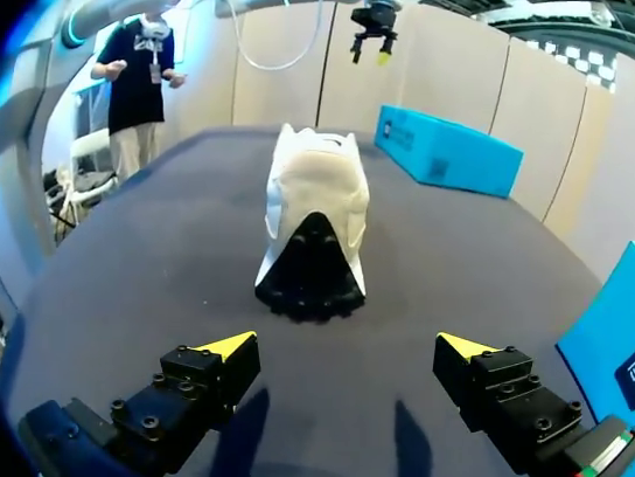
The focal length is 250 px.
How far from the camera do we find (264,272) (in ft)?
0.667

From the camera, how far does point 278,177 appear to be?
0.152 m

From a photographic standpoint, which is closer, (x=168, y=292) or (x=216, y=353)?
(x=216, y=353)

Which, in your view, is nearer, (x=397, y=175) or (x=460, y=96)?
(x=397, y=175)

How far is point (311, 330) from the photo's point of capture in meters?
0.178

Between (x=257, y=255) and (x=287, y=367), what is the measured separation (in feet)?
0.411

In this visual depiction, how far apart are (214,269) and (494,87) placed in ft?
7.428

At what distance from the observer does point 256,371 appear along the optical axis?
0.111 m

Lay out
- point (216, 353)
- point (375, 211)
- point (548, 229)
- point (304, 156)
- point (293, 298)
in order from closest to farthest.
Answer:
point (216, 353), point (304, 156), point (293, 298), point (375, 211), point (548, 229)

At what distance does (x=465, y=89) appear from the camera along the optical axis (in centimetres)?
143.2

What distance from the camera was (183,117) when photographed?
175.9 centimetres

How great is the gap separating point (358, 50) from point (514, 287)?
0.673 m

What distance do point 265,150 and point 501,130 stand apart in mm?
1995

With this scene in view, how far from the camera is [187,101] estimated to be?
1665 millimetres

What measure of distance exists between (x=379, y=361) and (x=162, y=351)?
16.3 centimetres

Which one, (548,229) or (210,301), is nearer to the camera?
(210,301)

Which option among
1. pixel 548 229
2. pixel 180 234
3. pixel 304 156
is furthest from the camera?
pixel 548 229

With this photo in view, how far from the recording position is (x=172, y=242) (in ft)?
0.820

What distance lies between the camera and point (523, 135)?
4.517 ft

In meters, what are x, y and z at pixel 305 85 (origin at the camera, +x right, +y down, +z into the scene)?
(-0.119, -1.093, 1.526)

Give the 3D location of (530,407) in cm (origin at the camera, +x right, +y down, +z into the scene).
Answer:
(5.9, 4.8, 3.7)

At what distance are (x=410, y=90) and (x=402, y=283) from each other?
190.0 centimetres

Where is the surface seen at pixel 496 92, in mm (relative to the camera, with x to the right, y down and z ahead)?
(1412, -1234, 1350)
